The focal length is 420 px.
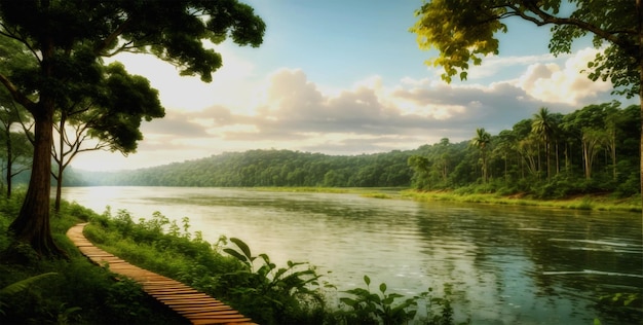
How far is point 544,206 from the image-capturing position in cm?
6400

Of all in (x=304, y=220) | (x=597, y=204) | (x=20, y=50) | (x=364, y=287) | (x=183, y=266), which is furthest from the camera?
(x=597, y=204)

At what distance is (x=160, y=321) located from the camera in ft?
26.2

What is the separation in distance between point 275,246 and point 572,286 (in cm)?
1497

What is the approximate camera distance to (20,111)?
1055 inches

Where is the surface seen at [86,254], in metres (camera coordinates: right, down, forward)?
(-7.08, 2.77, 12.63)

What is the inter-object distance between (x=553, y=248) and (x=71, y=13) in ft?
84.5

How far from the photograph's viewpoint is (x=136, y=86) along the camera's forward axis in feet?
57.7

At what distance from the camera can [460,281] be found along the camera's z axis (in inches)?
646

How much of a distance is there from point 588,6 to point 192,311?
28.4ft

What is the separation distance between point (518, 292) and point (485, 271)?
365 centimetres

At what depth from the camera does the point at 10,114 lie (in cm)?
2564

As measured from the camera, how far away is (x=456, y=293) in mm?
14539

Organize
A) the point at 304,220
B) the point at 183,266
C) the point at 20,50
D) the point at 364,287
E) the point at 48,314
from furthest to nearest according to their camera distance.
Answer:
the point at 304,220
the point at 20,50
the point at 364,287
the point at 183,266
the point at 48,314

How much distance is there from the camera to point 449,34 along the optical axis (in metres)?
6.20

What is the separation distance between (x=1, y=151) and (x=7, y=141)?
304 inches

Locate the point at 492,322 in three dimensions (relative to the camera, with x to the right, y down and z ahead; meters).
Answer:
(4.73, 4.41, 11.57)

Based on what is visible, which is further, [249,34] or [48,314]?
[249,34]

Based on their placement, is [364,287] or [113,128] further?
[113,128]

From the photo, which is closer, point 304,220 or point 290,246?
point 290,246

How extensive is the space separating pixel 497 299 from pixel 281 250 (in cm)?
1222

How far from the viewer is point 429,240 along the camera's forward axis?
28.1m

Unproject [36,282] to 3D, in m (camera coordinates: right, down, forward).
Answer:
(-5.89, 2.47, 8.66)
